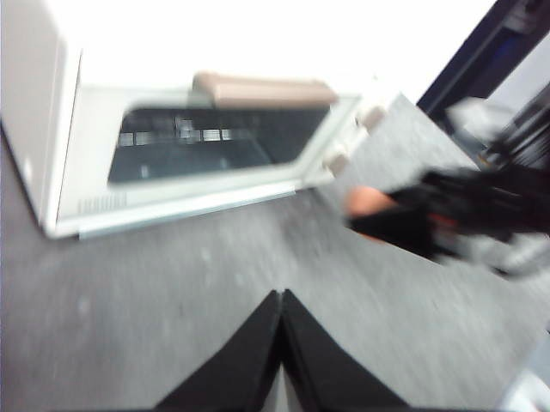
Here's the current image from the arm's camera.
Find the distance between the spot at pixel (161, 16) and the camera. 26.5 centimetres
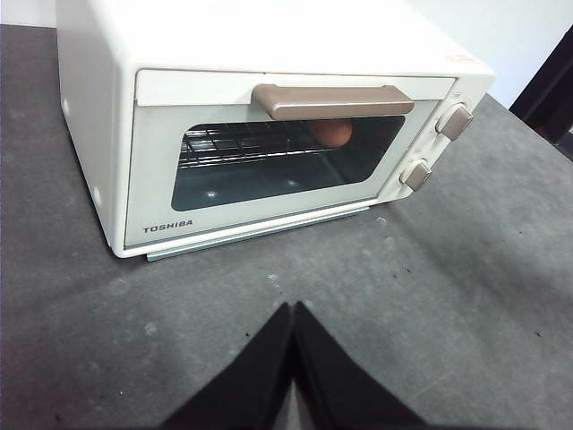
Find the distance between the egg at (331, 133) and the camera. 36.4 centimetres
